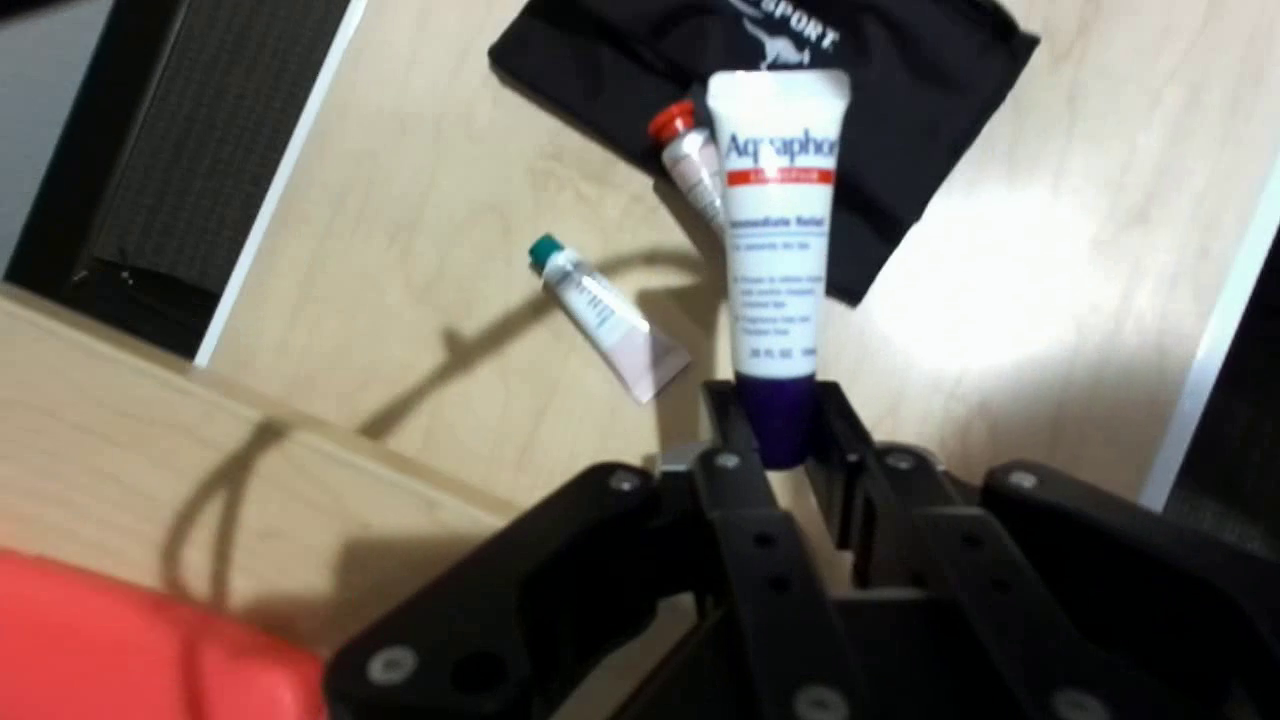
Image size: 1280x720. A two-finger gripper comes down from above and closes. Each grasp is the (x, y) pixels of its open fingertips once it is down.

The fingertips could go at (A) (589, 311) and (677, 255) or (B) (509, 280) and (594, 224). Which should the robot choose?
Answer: B

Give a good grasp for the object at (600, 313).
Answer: [[527, 332], [613, 229]]

